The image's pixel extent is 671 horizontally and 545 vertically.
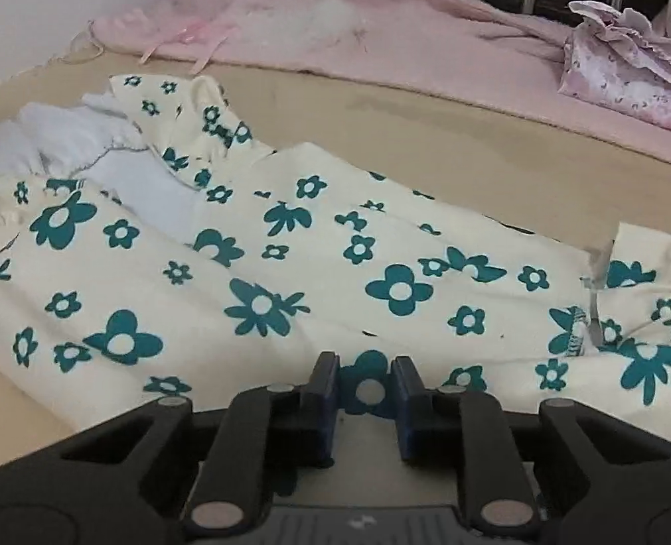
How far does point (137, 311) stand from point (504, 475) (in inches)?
4.70

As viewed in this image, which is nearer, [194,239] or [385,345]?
[385,345]

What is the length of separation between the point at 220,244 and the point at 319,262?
47mm

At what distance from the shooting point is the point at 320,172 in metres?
0.248

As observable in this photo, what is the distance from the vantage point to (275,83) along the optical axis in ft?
1.407

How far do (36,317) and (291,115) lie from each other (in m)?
0.279

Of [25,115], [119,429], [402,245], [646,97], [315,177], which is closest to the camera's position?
[119,429]

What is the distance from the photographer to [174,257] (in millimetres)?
165

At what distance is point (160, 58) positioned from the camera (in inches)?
18.95

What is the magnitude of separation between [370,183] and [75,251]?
0.460 feet

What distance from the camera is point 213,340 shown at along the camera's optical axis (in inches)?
5.73

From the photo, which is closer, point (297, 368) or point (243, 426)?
point (243, 426)

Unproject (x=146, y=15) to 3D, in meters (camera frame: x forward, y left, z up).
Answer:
(0.566, 0.257, 0.338)

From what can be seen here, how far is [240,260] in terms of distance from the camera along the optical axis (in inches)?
8.60

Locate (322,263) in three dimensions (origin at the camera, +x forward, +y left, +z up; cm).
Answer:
(21.3, 0.6, 0.4)

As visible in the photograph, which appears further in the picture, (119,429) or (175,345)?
(175,345)

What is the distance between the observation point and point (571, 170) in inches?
13.48

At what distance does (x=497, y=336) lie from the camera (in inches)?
6.42

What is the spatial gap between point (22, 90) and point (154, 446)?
49.9 centimetres

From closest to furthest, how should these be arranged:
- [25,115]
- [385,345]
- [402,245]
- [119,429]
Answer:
1. [119,429]
2. [385,345]
3. [402,245]
4. [25,115]

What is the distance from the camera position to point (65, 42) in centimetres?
51.5

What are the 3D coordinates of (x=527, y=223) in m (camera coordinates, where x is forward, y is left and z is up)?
(0.281, -0.114, 0.029)

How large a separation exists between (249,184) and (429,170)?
5.16 inches
